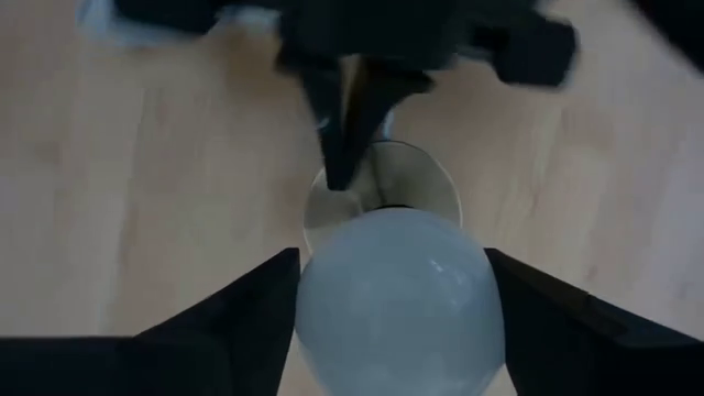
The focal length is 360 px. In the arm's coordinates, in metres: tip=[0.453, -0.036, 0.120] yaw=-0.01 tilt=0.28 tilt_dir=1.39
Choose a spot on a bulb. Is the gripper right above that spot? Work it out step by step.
Bulb: pixel (396, 279)
Where the gripper would land: (387, 260)
Gap right in the picture ≈ -0.001 m
Gap up in the picture ≈ 0.000 m
Picture right, in the arm's axes = (cos(yaw), sin(yaw)) = (cos(-0.01), sin(-0.01)) = (1.000, -0.010)
Picture up, in the arm's axes = (-sin(yaw), cos(yaw)) = (0.010, 1.000)
Move = gap right · picture right + gap up · picture up = -0.001 · (1.000, -0.010) + 0.000 · (0.010, 1.000) = (-0.001, 0.000) m
New position = tip + move = (0.453, -0.036) + (-0.001, 0.000) = (0.452, -0.036) m
Length of the move = √((-0.001)² + 0.000²) = 0.001 m
Lined up (within 0.02 m)? 0.001 < 0.02, so yes
